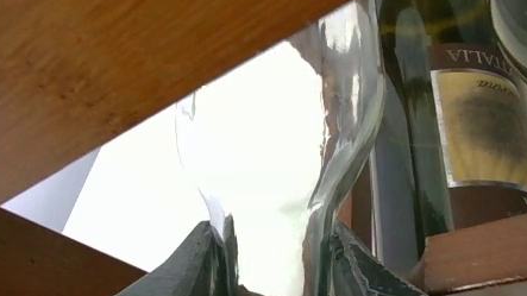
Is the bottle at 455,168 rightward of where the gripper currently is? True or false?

True.

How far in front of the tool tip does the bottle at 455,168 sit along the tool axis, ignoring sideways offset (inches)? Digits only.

1.9

